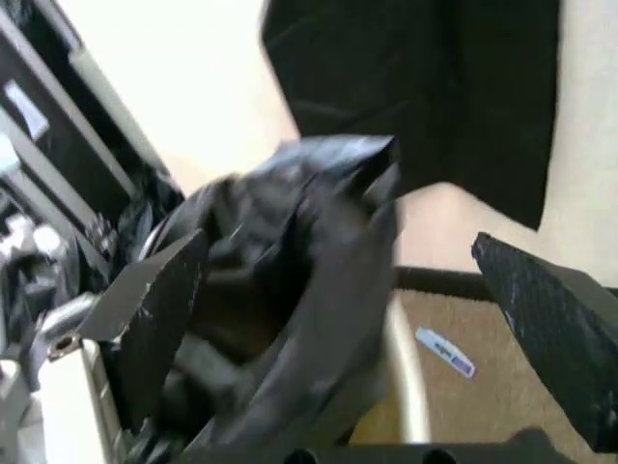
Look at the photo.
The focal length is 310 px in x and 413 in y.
The z-distance from the camera to point 90,225 is 100.8 cm.
From the camera's viewpoint, the closer of point 197,21 and point 175,126 is point 197,21.
Of point 58,50 and point 59,281, the one in front from the camera's view is point 59,281.
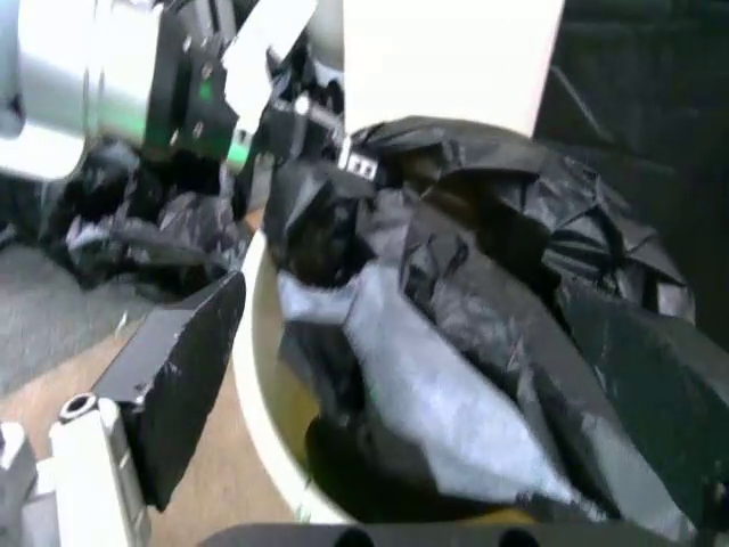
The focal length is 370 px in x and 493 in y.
The z-distance from the camera to point 82,79 is 19.9 cm.
From the camera's viewpoint, the closer of point 436,95 and point 58,37 is point 58,37.
Of point 50,75 and point 726,228, the one in front from the camera's view is point 50,75.
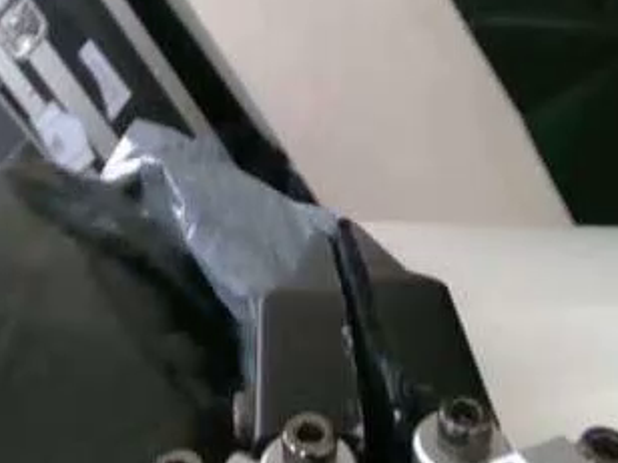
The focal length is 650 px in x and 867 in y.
The z-distance from the camera to point 297,455 is 8.8 cm.
From the camera's viewpoint, the closer of point 432,205 and point 11,27 is point 432,205.
Of point 312,35 and point 105,121, the one in front from the camera's view is point 312,35.
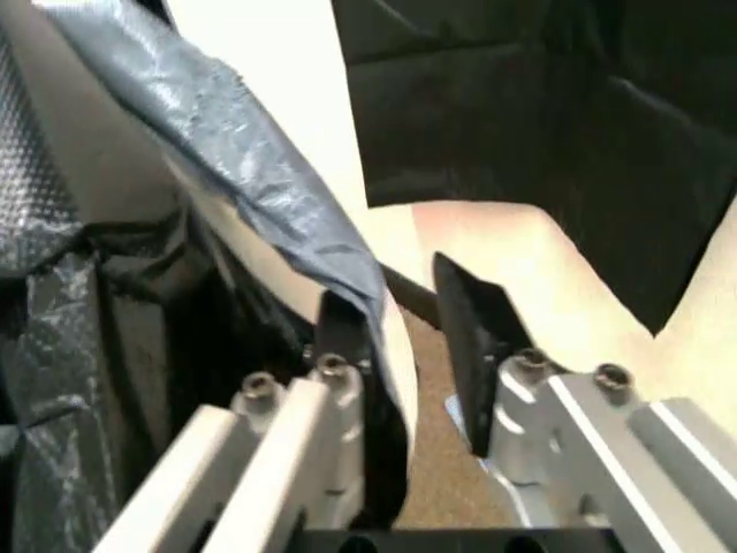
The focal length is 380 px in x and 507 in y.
The z-distance from the camera to point 590,334 is 37.4 cm.
From the camera's viewpoint, the closer of point 299,100 and point 448,83 is point 448,83.
Of point 539,228 and point 648,256, the one in front from the camera's view is point 648,256.
